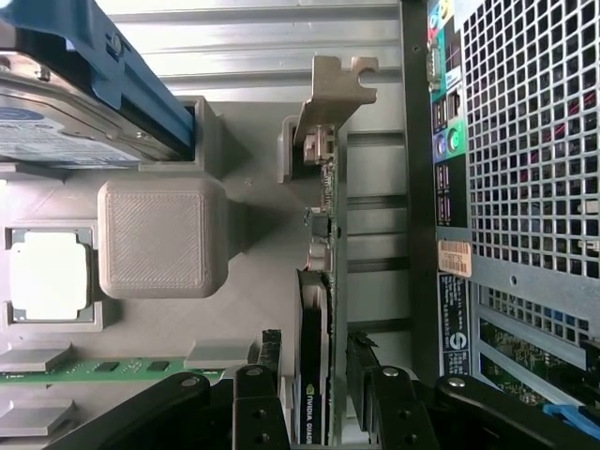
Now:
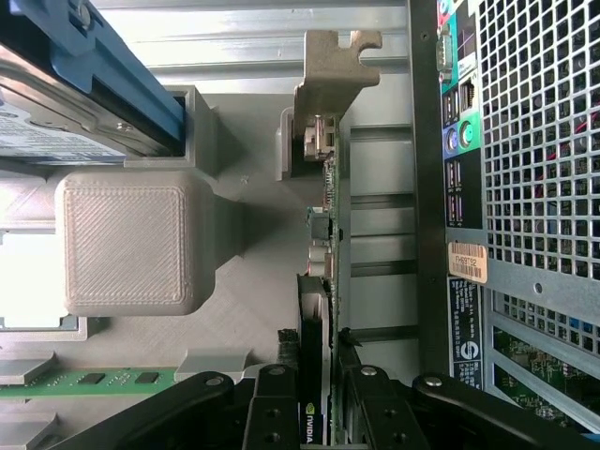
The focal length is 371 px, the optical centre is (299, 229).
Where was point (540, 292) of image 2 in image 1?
[515, 284]
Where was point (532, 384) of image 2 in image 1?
[516, 372]
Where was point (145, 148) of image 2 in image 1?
[159, 154]
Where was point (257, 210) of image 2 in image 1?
[260, 210]
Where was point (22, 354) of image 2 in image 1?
[41, 344]
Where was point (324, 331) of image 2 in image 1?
[323, 319]
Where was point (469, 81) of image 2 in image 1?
[455, 91]
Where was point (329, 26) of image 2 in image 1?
[327, 39]
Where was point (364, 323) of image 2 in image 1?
[360, 316]
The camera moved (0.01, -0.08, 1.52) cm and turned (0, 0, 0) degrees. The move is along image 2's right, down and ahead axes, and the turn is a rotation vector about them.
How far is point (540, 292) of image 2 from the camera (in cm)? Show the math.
Match in image 1: (515, 284)
Lens distortion: small
Corrected for the turn = (515, 284) rotated by (0, 0, 0) degrees = (515, 284)
Shift in x = 515 - 540 = -25 px
Pixels from centre = 515 - 299 = 216 px
Depth = (focal length * move right - pixels from centre * move ahead) / shift = (371 * 0.01 - 216 * 1.52) / (-25) = (3.71 - 328.32) / (-25) = -324.61 / (-25) = 13.0 cm
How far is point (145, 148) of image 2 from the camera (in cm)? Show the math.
Match in image 1: (159, 154)
Lens distortion: small
Corrected for the turn = (159, 154) rotated by (0, 0, 0) degrees = (159, 154)
Shift in x = 159 - 145 = 14 px
Pixels from centre = 159 - 299 = -140 px
Depth = (focal length * move right - pixels from centre * move ahead) / shift = (371 * 0.01 - (-140) * 1.52) / 14 = (3.71 - (-212.8)) / 14 = 216.51 / 14 = 15.5 cm
